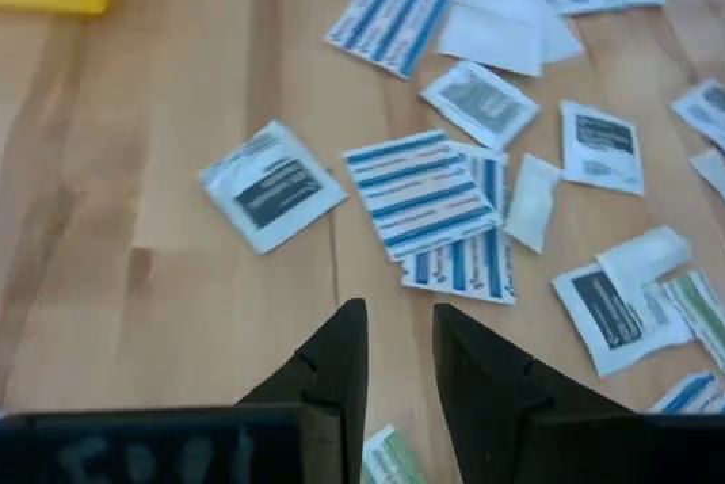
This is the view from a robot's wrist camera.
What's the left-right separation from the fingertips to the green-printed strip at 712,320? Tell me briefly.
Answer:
162 millimetres right, roughly.
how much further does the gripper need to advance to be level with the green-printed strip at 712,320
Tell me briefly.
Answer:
94 millimetres or so.
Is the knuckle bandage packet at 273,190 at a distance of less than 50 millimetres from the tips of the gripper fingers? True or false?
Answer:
False.
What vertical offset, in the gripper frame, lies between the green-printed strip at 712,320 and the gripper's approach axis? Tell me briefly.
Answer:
Offset is 54 millimetres down.
